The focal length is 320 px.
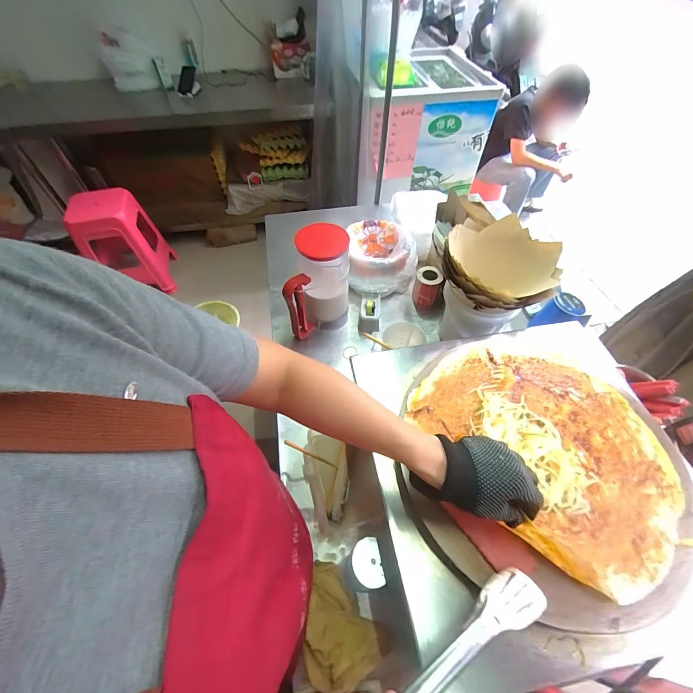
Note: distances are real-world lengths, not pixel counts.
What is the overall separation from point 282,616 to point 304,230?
0.651 metres

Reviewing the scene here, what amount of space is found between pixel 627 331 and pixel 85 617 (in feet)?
4.341

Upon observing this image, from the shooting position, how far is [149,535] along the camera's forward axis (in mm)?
200

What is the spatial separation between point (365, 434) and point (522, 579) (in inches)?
9.51

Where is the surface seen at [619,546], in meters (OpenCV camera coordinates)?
(0.334, 0.245, 0.397)

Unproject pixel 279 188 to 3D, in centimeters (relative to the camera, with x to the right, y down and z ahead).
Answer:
(-46.6, -109.5, 224.6)

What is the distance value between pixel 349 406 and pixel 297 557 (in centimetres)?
18.5

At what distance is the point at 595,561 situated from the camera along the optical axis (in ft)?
1.265

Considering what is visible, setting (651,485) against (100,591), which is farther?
(651,485)

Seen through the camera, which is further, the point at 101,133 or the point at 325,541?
the point at 101,133

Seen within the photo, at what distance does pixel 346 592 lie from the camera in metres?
0.528

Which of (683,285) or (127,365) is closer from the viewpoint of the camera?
(127,365)

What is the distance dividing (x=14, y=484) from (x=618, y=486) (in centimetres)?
60.8

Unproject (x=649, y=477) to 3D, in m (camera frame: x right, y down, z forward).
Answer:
(0.415, 0.179, 0.445)

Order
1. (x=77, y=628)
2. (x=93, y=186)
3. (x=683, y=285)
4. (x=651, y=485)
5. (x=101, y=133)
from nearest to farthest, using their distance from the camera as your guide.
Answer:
(x=77, y=628), (x=651, y=485), (x=683, y=285), (x=101, y=133), (x=93, y=186)

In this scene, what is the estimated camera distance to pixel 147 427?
8.29 inches

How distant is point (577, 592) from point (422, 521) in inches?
7.15

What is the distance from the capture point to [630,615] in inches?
14.12

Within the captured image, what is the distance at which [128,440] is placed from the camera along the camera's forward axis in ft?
0.654

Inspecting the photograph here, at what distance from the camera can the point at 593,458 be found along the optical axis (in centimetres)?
46.0

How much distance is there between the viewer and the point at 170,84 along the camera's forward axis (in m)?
1.865

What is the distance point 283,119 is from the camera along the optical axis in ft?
6.032

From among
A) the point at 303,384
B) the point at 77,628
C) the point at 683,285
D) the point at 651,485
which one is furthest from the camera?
the point at 683,285
